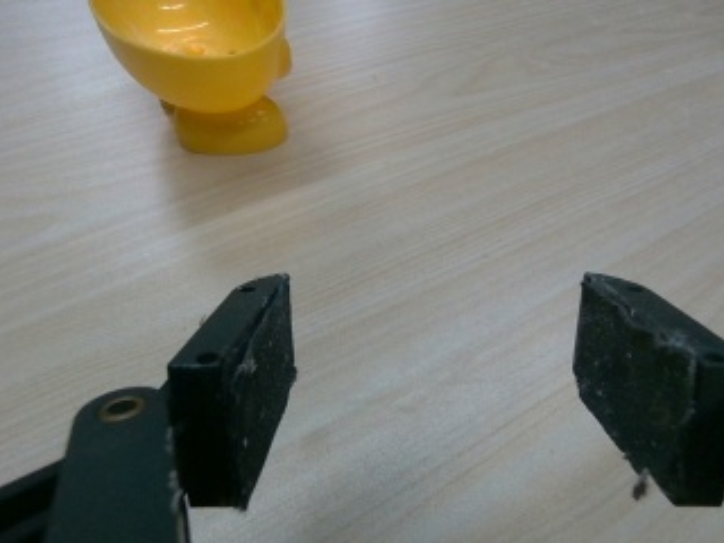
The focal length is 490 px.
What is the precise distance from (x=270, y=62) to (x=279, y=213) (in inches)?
2.46

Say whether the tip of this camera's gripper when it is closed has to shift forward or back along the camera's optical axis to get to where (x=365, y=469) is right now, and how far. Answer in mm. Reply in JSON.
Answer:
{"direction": "forward", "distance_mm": 24}

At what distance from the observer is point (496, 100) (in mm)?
274

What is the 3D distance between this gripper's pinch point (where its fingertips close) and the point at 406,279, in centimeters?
7.1

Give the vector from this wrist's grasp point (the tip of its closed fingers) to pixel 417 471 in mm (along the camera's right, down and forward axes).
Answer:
(-2, 48, 23)

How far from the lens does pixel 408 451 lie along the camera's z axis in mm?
140

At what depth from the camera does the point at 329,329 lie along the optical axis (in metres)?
0.17

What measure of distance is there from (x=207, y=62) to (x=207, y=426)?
165mm

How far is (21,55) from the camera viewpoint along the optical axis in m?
0.30

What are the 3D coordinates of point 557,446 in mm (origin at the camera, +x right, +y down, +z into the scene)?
(58, 52, 141)

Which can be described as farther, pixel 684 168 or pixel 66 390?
pixel 684 168

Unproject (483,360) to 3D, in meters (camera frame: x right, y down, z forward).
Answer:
(0.040, 0.030, 0.160)

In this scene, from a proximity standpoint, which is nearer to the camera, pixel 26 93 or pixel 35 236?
pixel 35 236

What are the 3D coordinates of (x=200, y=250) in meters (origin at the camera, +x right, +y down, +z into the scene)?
(-0.061, -0.008, 0.192)

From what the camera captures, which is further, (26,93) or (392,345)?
(26,93)

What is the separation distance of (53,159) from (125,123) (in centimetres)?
3.8

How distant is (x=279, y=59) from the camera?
0.21 meters

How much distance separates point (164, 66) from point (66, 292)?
9.3cm

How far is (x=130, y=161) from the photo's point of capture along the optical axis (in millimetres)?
229

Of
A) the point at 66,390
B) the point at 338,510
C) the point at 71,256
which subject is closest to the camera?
the point at 338,510

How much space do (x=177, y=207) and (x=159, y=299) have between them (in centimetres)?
4.9

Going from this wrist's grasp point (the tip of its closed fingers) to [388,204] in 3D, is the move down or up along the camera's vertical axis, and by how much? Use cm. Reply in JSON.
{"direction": "up", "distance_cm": 3.6}

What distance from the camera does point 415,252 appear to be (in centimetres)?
19.3

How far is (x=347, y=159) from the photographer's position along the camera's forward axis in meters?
0.23

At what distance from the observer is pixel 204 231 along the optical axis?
0.20 metres

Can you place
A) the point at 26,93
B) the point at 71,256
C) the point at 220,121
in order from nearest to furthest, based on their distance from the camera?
the point at 71,256 < the point at 220,121 < the point at 26,93

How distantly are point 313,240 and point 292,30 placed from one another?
0.654ft
